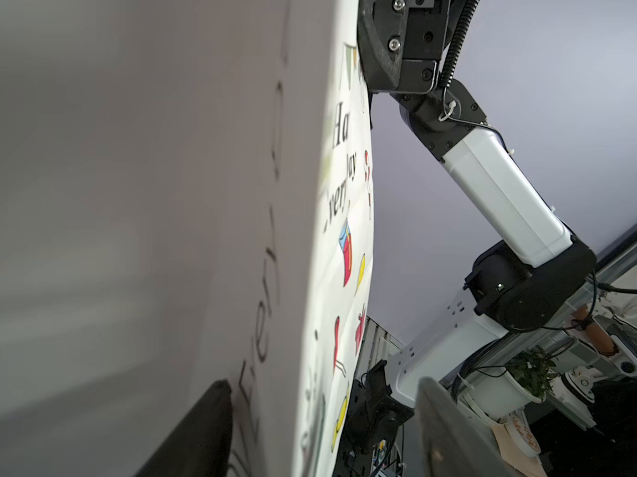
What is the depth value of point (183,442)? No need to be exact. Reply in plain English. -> The range from the camera to point (183,442) is 73 mm.
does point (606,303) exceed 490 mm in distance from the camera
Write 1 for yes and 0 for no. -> 1
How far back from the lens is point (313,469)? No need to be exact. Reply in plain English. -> The distance from the camera to point (313,469) is 95 mm.
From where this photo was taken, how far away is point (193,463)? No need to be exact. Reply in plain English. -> Relative to the camera, point (193,463) sits at a depth of 73 mm.
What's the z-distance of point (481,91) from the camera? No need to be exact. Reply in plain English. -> Measured from the camera, point (481,91) is 595 mm away.
